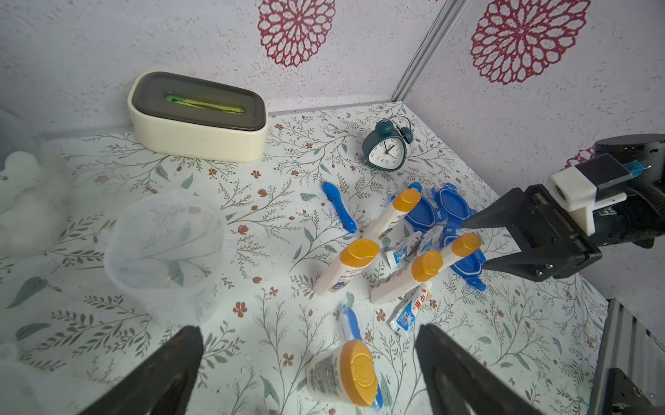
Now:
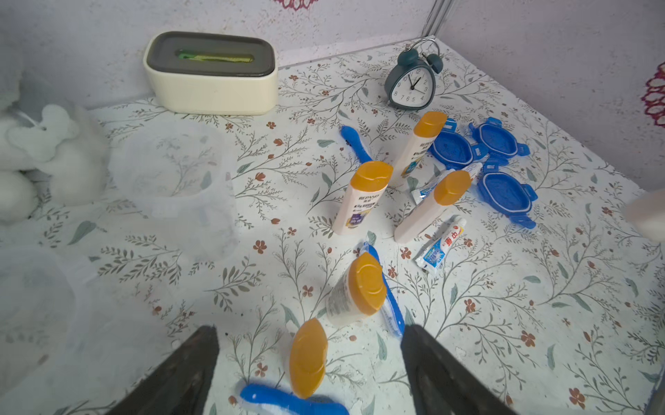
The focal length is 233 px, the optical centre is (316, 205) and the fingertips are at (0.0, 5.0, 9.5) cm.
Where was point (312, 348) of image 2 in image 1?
out of view
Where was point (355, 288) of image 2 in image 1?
[348, 380]
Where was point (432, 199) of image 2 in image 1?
[409, 274]
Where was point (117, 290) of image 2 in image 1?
[70, 367]
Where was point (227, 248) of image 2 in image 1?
[205, 312]
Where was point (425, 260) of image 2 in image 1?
[398, 323]
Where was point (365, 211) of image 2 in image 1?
[349, 279]
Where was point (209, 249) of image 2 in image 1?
[185, 313]
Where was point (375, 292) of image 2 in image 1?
[367, 385]
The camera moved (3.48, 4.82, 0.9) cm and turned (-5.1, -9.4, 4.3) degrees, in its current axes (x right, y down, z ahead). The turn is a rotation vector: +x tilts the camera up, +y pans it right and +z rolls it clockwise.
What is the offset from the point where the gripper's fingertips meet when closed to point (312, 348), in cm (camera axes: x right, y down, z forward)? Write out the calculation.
In image 1: out of view, so can't triangulate
Depth by eye ~ 18.6 cm
Right of the camera ~ -0.4 cm
Down from the camera ~ 10.7 cm
From the fingertips = (right, down, depth) - fingertips = (-0.4, 10.7, 18.6) - (0.0, 5.0, 9.5) = (-0.4, 5.7, 9.1) cm
Between the fingers? no
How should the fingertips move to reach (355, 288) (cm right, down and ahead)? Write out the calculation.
In image 1: (348, 380)
Lens distortion: small, but non-square pixels can throw off triangulation
Depth by eye ~ 17.6 cm
Right of the camera ~ 2.9 cm
Down from the camera ~ 5.9 cm
From the fingertips = (right, down, depth) - fingertips = (2.9, 5.9, 17.6) - (0.0, 5.0, 9.5) = (2.9, 0.9, 8.1) cm
Between the fingers? no
